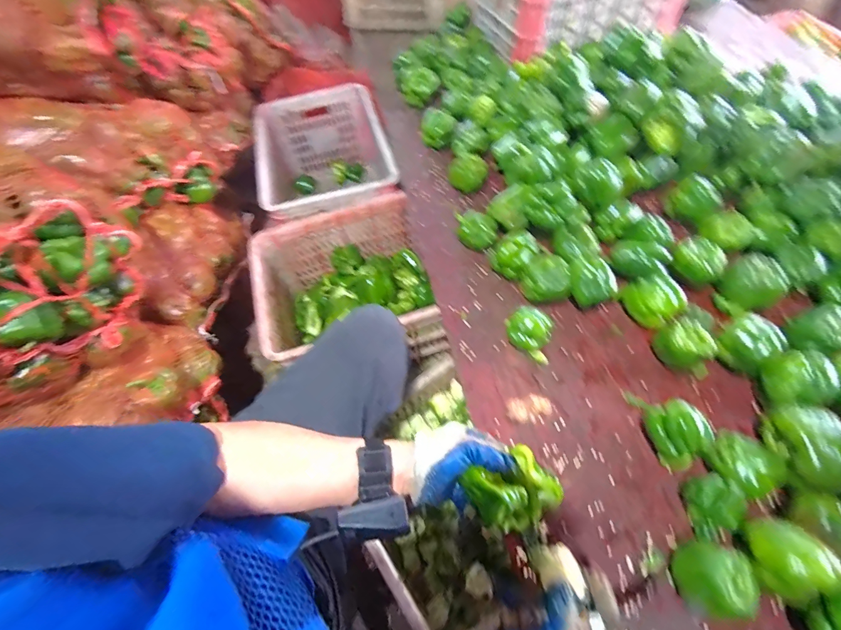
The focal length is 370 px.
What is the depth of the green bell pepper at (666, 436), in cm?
51.6
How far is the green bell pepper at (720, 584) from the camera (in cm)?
42.9
